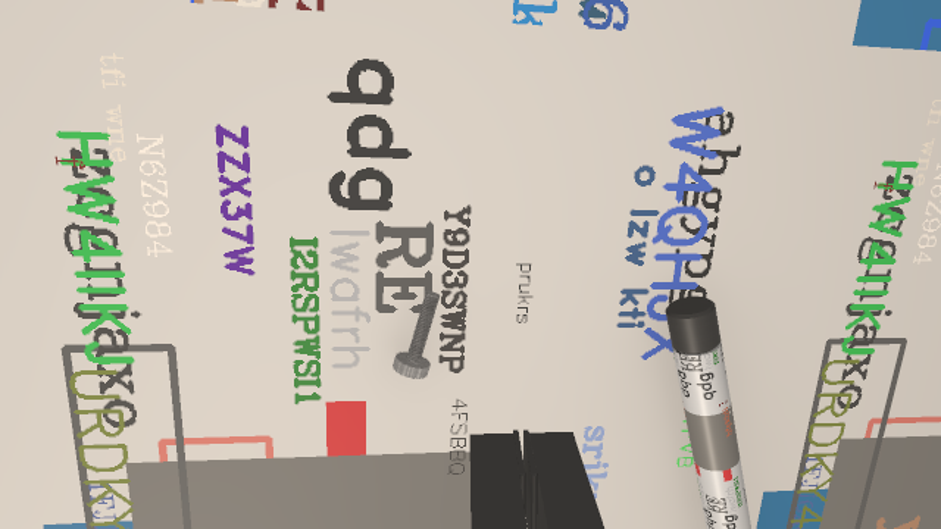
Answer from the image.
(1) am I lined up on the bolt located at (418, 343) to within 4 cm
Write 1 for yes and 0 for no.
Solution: 1
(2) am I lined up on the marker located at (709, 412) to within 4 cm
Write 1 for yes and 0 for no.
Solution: 0
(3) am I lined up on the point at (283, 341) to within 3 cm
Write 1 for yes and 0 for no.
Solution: 0
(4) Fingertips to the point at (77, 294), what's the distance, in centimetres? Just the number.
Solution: 14.8
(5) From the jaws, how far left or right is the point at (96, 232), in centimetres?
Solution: left: 12.2
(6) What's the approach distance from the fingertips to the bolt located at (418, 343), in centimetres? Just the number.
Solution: 7.2
